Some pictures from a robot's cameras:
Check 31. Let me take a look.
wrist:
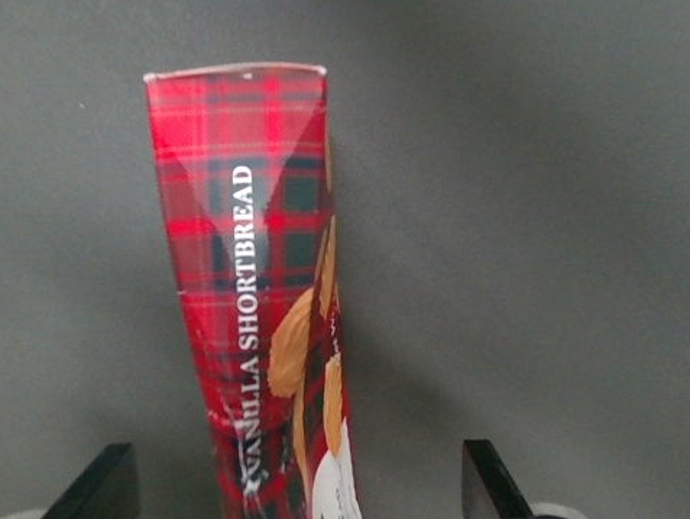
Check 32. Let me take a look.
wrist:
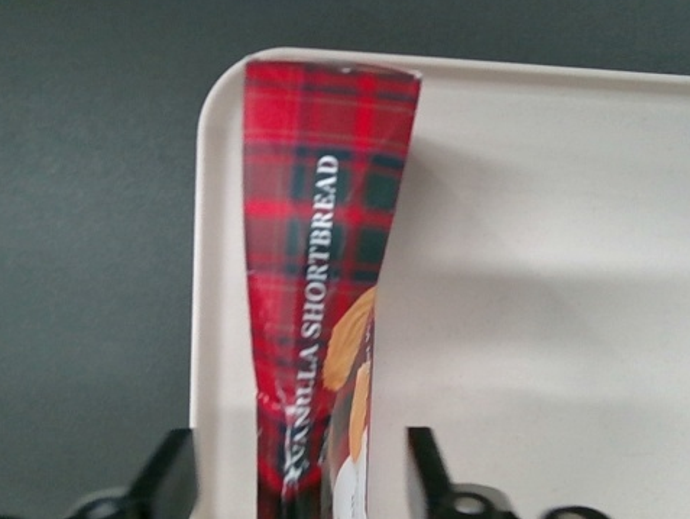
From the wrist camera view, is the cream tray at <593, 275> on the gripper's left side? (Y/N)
N.
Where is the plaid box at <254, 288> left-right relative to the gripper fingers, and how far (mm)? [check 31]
Left: 5 mm.
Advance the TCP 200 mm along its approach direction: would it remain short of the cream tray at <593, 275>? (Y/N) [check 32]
N.
